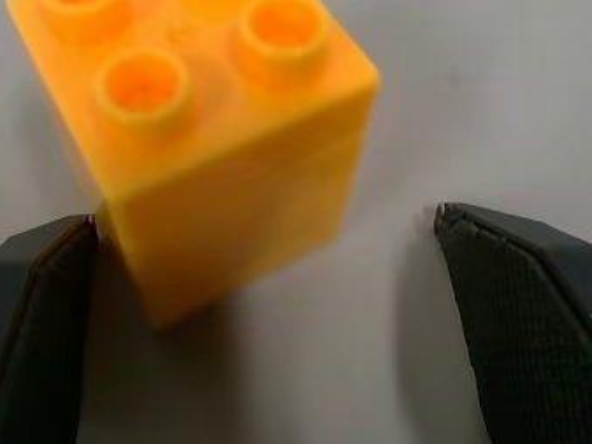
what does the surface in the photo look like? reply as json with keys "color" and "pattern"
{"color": "light grey", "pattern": "plain"}
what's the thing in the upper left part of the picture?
a yellow-orange toy building block
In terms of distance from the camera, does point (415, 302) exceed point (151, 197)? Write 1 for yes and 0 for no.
1
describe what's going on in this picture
a yellow-orange toy building block with round studs on top sits between two dark gripper fingers, closer to the left one. the surface behind it is plain and greyish, with some soft shadows. the picture is a bit blurry.
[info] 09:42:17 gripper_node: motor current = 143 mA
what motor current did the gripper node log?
the gripper node logged a motor current of 143 mA.
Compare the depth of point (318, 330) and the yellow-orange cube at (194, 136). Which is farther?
Point (318, 330)
